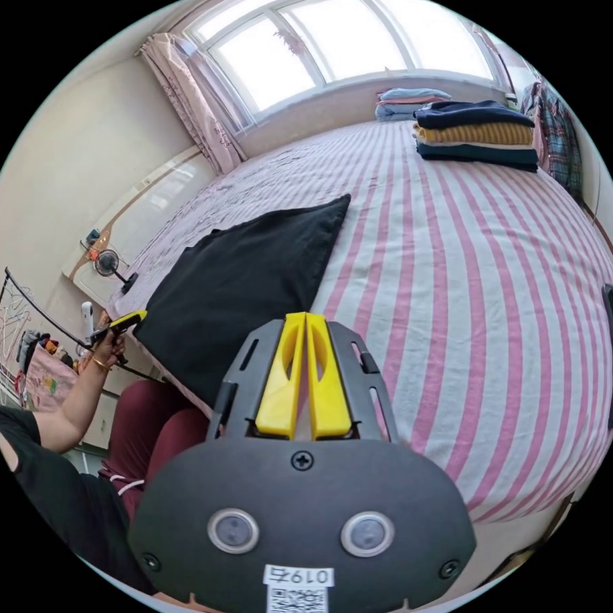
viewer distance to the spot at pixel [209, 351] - 12 inches
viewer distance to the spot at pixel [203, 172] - 95 inches
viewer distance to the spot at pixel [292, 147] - 67 inches
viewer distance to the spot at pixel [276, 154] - 69 inches
